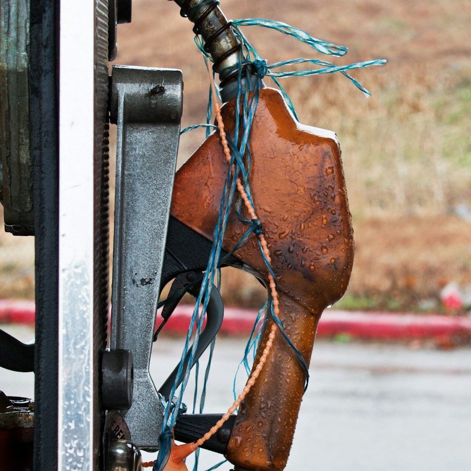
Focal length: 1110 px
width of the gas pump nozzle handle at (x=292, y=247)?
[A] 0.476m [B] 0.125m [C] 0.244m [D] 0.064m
B
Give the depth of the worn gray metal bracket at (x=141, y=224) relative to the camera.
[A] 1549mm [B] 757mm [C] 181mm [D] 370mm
B
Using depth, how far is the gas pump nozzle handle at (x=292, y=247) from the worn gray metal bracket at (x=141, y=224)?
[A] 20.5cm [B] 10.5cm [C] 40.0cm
B
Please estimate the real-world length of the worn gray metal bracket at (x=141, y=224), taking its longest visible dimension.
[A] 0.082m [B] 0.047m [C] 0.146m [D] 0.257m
D
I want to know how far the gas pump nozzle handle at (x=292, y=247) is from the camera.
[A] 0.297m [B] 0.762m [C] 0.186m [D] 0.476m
B
